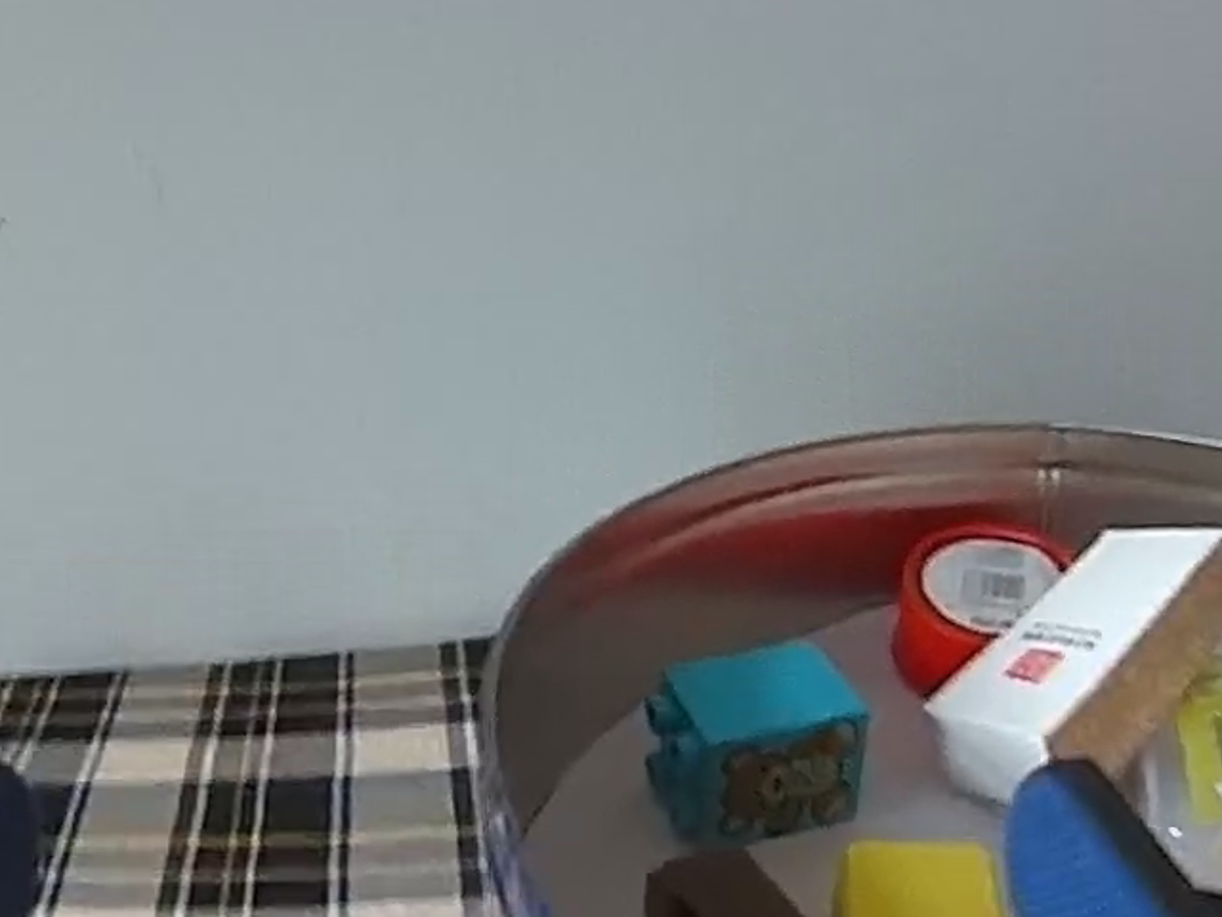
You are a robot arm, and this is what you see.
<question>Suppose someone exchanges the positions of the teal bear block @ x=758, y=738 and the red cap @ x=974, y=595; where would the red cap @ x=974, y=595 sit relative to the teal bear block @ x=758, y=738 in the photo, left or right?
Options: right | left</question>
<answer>left</answer>
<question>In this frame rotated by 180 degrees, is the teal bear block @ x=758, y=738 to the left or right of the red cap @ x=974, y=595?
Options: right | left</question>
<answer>right</answer>
